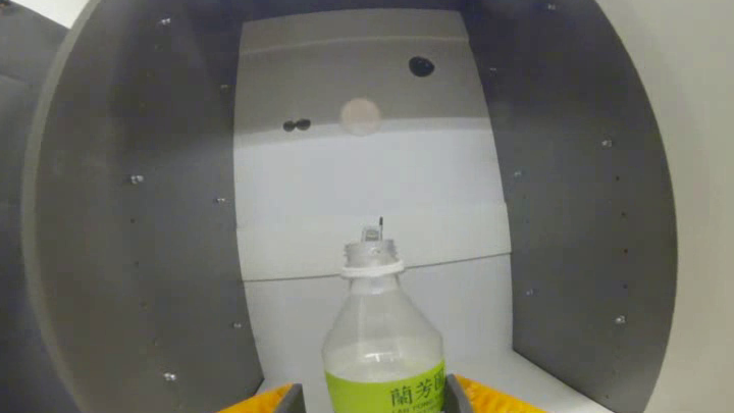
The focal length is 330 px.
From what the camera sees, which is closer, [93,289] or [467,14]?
[93,289]

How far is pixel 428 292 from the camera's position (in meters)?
0.384

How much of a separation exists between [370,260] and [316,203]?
0.248 meters

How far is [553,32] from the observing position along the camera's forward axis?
0.768ft

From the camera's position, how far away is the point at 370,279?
0.494 ft

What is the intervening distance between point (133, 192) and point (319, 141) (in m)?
0.250

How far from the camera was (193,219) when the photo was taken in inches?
11.14

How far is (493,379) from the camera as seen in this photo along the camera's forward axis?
319 mm

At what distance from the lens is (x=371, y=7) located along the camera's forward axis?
1.432 ft

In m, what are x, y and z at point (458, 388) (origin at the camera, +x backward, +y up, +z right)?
(-0.122, -0.093, 0.041)

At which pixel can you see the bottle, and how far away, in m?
(385, 391), 0.127 m

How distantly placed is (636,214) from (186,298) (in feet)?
1.218

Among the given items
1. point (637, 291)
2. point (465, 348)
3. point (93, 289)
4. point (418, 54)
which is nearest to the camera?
point (93, 289)

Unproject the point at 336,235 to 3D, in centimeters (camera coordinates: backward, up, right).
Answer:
(-38.5, -3.9, -3.6)

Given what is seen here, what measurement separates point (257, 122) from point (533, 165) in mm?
344

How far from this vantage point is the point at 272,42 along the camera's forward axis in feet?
1.378

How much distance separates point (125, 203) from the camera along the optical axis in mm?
180

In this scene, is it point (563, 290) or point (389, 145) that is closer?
point (563, 290)
